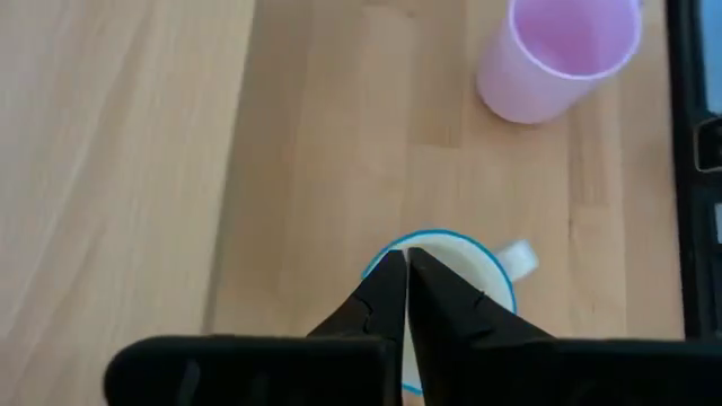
Operator: which way to nudge the arm for the white-cream mug at pixel <463, 263>, left or right
Robot: right
Operator: How far does the arm still need to advance before the fingertips are even with the white-cream mug at pixel <463, 263>? No need to be exact.
Robot: 8 centimetres
